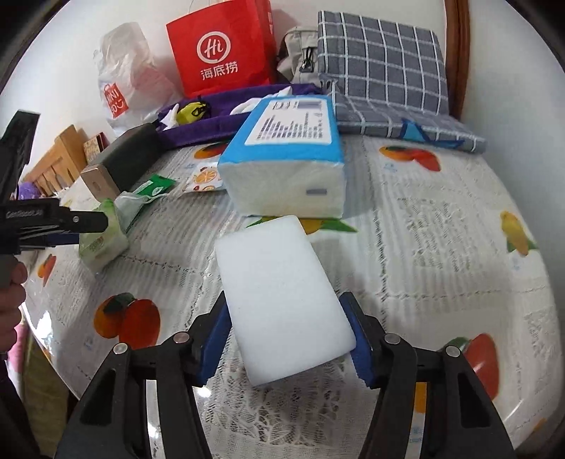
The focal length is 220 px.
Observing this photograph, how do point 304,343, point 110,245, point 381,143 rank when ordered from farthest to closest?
point 381,143
point 110,245
point 304,343

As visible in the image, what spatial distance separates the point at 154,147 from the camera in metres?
0.27

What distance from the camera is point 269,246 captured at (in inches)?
4.67

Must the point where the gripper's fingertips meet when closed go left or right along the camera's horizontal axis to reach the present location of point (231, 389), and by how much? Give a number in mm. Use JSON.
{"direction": "left", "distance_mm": 33}

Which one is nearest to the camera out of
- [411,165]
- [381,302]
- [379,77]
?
[381,302]

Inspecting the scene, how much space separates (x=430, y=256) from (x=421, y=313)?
4.7 cm

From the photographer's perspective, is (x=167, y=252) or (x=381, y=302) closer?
(x=381, y=302)

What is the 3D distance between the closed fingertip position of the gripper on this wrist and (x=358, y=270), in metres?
0.05

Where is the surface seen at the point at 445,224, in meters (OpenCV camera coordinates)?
(0.140, -0.014, 0.156)

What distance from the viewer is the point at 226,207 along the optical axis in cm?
19.3

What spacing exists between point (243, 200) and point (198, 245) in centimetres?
5.2

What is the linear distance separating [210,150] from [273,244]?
223mm

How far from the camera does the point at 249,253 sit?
4.60 inches

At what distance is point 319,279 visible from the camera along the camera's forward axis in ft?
0.34

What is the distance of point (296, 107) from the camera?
189 millimetres

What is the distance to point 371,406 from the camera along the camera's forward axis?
0.281ft

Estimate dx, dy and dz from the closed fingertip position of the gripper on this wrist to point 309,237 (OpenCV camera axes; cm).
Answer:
(1.5, -3.9, 3.1)

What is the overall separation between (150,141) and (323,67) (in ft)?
1.03

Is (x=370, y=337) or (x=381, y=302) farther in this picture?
(x=381, y=302)

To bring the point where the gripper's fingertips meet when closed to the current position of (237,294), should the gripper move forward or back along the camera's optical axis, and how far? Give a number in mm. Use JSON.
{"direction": "back", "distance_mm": 27}

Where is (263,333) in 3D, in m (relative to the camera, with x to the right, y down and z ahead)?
(-0.010, 0.041, 0.088)

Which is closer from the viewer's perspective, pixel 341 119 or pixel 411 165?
pixel 411 165

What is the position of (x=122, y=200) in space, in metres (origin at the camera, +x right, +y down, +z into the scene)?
(-0.182, -0.045, 0.186)

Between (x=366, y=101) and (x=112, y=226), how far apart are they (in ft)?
1.35

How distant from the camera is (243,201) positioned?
0.17 metres

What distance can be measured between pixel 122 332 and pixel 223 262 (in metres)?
0.11

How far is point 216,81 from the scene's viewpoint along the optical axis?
39.1 centimetres
